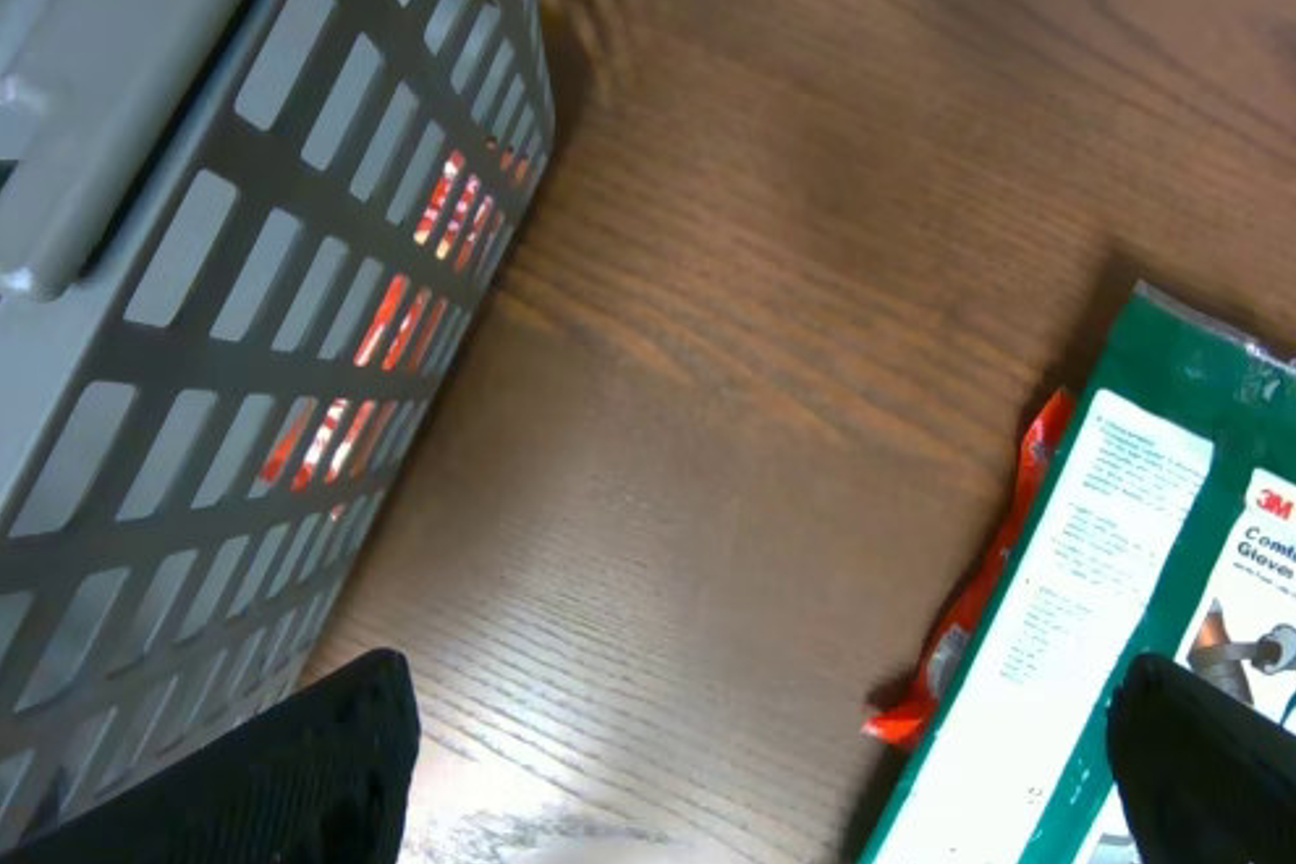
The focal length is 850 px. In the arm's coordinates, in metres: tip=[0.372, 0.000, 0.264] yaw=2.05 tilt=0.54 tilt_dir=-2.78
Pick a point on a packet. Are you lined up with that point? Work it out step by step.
Packet: pixel (1237, 472)
Where the gripper would land: (710, 529)
Gap right in the picture: about 0.204 m
Gap up in the picture: about 0.026 m
Picture right, in the arm's axes = (cos(yaw), sin(yaw)) = (cos(2.05), sin(2.05)) = (-0.461, 0.887)
Picture up, in the arm's axes = (-sin(yaw), cos(yaw)) = (-0.887, -0.461)
Move = gap right * picture right + gap up * picture up = 0.204 * (-0.461, 0.887) + 0.026 * (-0.887, -0.461) = (-0.117, 0.169) m
Target = tip + move = (0.372, 0.000) + (-0.117, 0.169) = (0.255, 0.169) m
Distance to move = sqrt((-0.117)^2 + 0.169^2) = 0.206 m
Lined up (within 0.02 m)? 0.206 >= 0.02, so no
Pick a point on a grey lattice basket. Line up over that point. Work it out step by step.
Grey lattice basket: pixel (166, 420)
Where the gripper would land: (710, 529)
Gap right in the picture: about -0.105 m
Gap up in the picture: about 0.033 m
Picture right, in the arm's axes = (cos(yaw), sin(yaw)) = (cos(2.05), sin(2.05)) = (-0.461, 0.887)
Picture up, in the arm's axes = (-sin(yaw), cos(yaw)) = (-0.887, -0.461)
Move = gap right * picture right + gap up * picture up = -0.105 * (-0.461, 0.887) + 0.033 * (-0.887, -0.461) = (0.019, -0.108) m
Target = tip + move = (0.372, 0.000) + (0.019, -0.108) = (0.391, -0.108) m
Distance to move = sqrt(0.019^2 + (-0.108)^2) = 0.110 m
Lined up already (within 0.02 m)? 0.110 >= 0.02, so no
